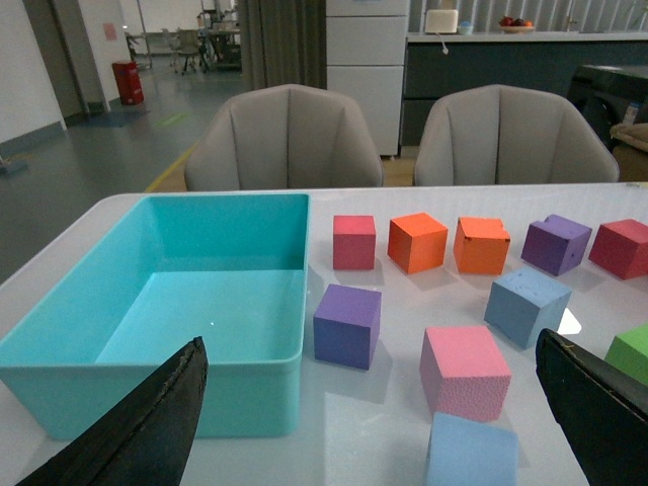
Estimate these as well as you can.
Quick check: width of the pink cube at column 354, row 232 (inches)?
2.2 inches
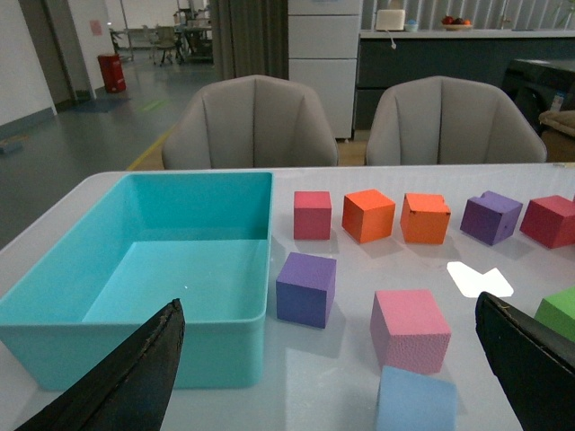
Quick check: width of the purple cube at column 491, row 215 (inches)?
3.1 inches
